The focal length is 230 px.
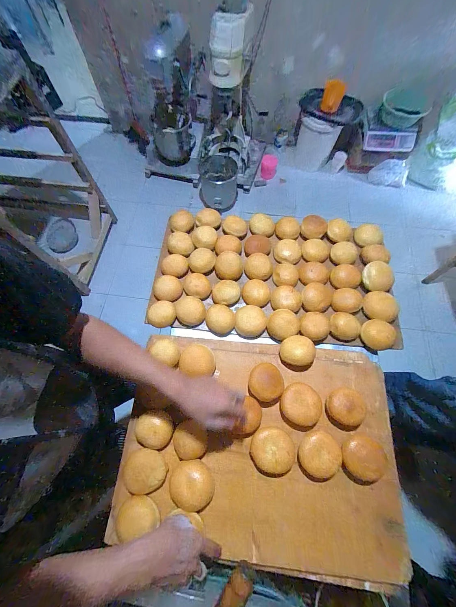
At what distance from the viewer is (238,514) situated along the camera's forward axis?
0.469 metres

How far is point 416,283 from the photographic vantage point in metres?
1.662

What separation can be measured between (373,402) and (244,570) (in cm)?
43.5

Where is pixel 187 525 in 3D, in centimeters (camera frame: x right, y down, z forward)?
(-6.8, 36.8, 36.0)

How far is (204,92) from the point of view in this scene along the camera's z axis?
1510mm

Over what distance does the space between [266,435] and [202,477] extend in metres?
0.167

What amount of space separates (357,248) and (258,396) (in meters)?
0.588

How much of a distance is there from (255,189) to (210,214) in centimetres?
144.8

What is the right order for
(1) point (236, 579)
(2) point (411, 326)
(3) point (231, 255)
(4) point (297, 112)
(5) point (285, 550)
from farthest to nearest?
(4) point (297, 112) > (2) point (411, 326) > (3) point (231, 255) > (5) point (285, 550) > (1) point (236, 579)

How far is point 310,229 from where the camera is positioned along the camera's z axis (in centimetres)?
77.7

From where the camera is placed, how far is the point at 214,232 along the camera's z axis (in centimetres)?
77.0

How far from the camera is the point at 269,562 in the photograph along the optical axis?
17.24 inches

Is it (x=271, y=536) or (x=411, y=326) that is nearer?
(x=271, y=536)

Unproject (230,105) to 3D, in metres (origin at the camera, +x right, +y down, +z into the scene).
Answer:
(0.011, -1.298, 1.633)

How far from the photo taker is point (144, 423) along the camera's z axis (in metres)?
0.504

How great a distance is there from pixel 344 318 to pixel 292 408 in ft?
0.958

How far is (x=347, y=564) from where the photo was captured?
1.455 feet

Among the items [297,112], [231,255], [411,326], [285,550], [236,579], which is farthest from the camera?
[297,112]

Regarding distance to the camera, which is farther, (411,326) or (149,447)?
(411,326)

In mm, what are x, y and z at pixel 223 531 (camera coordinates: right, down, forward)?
(-10, 471, 452)

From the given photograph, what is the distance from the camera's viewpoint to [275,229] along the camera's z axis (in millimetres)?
779

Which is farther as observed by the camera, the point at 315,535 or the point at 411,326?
the point at 411,326

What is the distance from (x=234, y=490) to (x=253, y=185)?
2082mm
